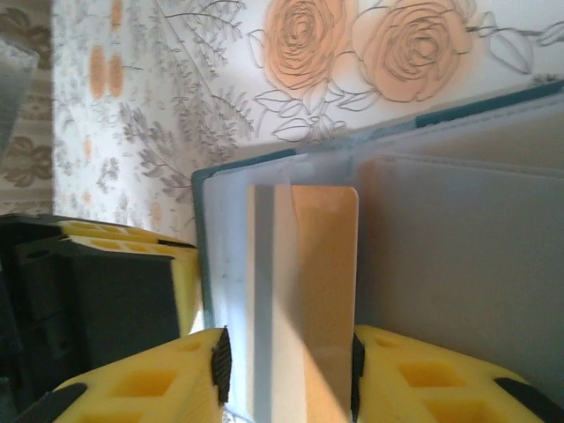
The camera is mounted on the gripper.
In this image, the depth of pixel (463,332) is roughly 8.6 centimeters.
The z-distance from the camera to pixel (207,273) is 15.1 centimeters.
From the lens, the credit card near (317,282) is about 8.8 centimeters away.
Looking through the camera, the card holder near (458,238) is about 8.4 centimeters away.
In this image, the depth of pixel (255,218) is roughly 11.4 centimeters.
